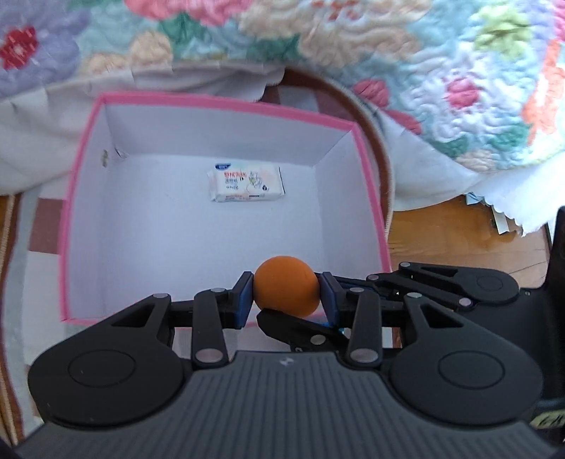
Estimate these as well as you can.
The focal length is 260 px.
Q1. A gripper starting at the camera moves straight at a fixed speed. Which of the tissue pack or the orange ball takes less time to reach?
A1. the orange ball

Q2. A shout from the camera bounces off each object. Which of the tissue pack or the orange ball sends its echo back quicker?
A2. the orange ball

